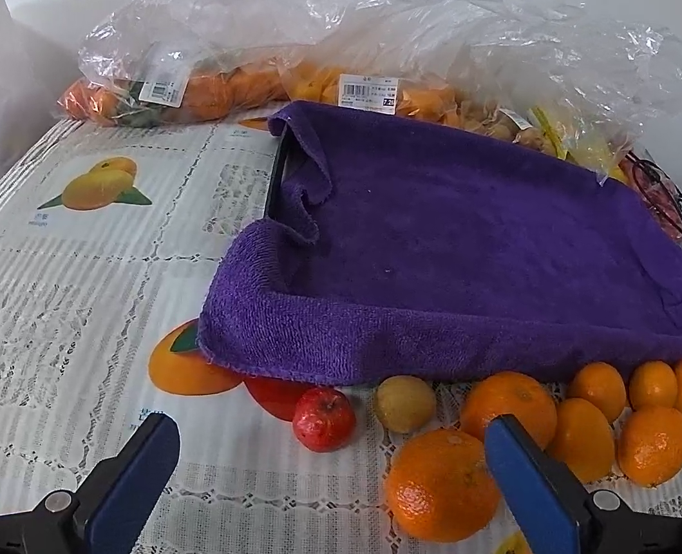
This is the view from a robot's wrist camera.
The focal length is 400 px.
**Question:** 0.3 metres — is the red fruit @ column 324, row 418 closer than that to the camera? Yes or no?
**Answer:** Yes.

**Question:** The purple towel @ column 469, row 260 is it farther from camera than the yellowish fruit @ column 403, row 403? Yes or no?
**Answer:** Yes.

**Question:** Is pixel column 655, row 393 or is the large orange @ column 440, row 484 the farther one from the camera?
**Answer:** Pixel column 655, row 393.

